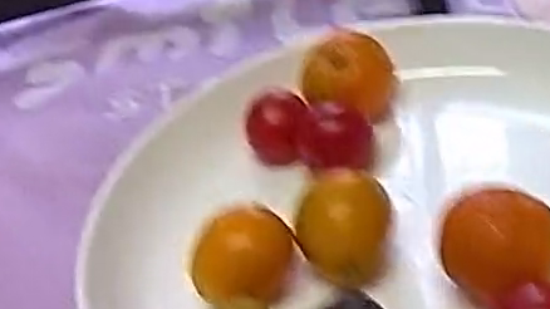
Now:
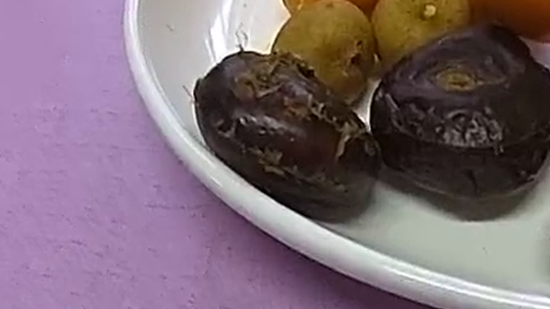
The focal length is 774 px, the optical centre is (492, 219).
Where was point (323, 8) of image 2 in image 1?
[229, 307]
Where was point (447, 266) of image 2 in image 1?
out of view
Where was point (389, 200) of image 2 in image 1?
out of view
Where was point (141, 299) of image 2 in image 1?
out of view
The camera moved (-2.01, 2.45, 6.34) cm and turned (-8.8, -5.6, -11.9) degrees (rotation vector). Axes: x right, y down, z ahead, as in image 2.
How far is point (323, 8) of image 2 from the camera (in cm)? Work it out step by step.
In image 1: (229, 307)
Lens distortion: too large to triangulate
Depth by eye ≈ 18.1 cm
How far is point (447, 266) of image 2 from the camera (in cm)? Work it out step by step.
In image 1: out of view, so can't triangulate
Depth by eye ≈ 16.3 cm
